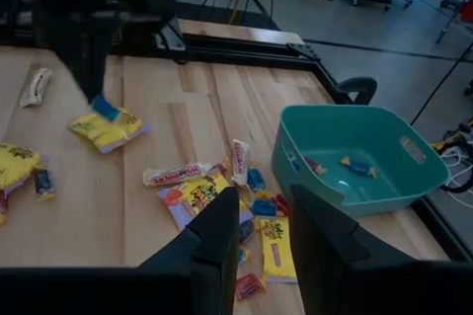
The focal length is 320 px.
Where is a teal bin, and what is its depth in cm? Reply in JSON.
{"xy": [326, 132], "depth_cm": 47.5}
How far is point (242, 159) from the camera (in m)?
0.419
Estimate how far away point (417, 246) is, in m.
0.400
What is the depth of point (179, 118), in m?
0.474
